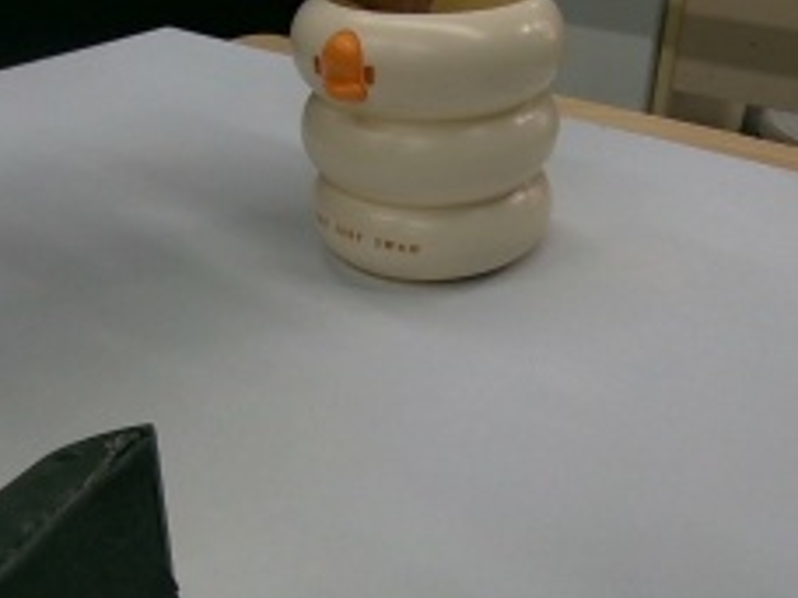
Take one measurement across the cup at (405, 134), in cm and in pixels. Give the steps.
Real size ≈ 9.7 cm
Endpoints: (302, 134), (554, 134)
Size in pixels = 554 − 302 = 252 px
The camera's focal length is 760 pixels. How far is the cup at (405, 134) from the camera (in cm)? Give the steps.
Depth = focal length × real size ÷ size in pixels = 760 × 9.7 ÷ 252 = 29.3 cm
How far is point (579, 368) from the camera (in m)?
0.27
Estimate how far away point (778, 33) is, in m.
1.29
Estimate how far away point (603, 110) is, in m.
0.52
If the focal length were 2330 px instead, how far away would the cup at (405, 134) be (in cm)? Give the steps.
Depth = focal length × real size ÷ size in pixels = 2330 × 9.7 ÷ 252 = 89.7 cm
